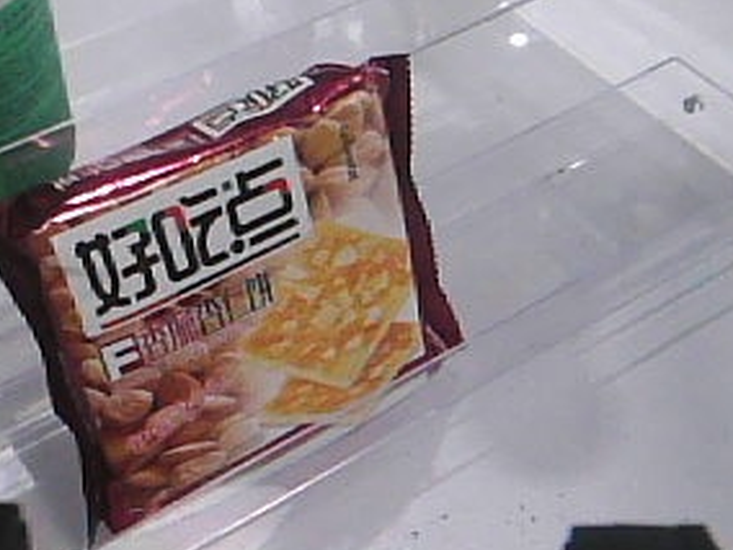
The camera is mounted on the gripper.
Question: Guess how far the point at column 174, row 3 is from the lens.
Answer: 638 millimeters.

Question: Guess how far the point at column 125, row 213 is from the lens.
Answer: 358 millimeters.

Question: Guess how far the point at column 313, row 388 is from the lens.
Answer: 423 millimeters.

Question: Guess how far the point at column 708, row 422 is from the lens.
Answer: 464 millimeters.

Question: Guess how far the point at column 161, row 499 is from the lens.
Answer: 405 millimeters.

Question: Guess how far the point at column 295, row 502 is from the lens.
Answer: 438 millimeters.

